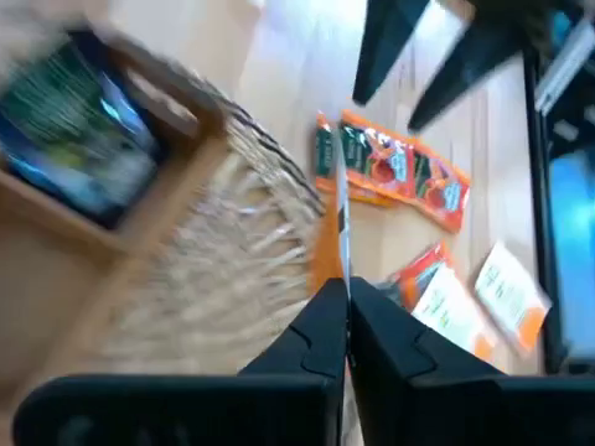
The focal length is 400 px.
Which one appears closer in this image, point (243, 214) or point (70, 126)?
point (70, 126)

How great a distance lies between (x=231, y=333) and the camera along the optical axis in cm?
23.4

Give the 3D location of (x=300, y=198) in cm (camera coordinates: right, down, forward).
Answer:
(0.2, -1.7, 28.1)

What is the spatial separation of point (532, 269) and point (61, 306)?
0.39m

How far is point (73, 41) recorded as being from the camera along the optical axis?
0.18m

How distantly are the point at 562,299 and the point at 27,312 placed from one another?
435 millimetres

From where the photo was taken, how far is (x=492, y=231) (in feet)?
1.22

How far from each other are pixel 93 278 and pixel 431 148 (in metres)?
0.29

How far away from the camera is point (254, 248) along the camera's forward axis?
25.7cm

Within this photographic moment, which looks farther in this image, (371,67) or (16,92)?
(371,67)

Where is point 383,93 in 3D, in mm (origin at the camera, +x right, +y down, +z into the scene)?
(78, -116, 360)

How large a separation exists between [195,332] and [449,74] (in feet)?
0.62

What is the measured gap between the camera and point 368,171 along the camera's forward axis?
0.31 meters

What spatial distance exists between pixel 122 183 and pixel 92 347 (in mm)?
84

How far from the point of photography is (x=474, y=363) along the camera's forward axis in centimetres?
6.0

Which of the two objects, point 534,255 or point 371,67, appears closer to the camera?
point 371,67

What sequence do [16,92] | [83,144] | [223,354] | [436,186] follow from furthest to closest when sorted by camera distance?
[436,186] > [223,354] > [83,144] > [16,92]

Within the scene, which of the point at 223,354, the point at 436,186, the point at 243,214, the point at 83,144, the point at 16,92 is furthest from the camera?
the point at 436,186

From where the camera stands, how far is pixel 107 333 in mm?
207

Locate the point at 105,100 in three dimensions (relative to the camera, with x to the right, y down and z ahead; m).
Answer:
(-0.092, -0.059, 0.197)

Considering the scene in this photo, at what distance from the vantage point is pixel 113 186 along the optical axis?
0.676 ft

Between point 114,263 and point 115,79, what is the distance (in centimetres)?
9.2

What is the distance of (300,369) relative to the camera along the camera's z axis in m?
0.06
